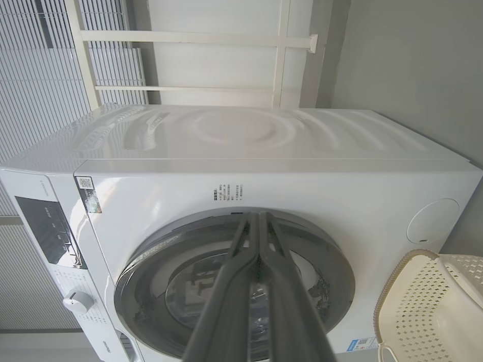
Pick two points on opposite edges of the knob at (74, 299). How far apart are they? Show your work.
Real span: about 5.3 cm
Endpoints: (67, 294), (89, 309)
Apparent span = sqrt((89 - 67)^2 + (309 - 294)^2) = 27 px
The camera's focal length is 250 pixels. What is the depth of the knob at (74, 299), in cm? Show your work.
Depth = focal length * real span / apparent span = 250 * 5.3 / 27 = 49.1 cm
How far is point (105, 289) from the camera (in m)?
0.484
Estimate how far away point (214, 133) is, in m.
0.529
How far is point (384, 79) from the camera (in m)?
0.737
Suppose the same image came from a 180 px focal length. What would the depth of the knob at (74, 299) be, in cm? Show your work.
Depth = focal length * real span / apparent span = 180 * 5.3 / 27 = 35.3 cm
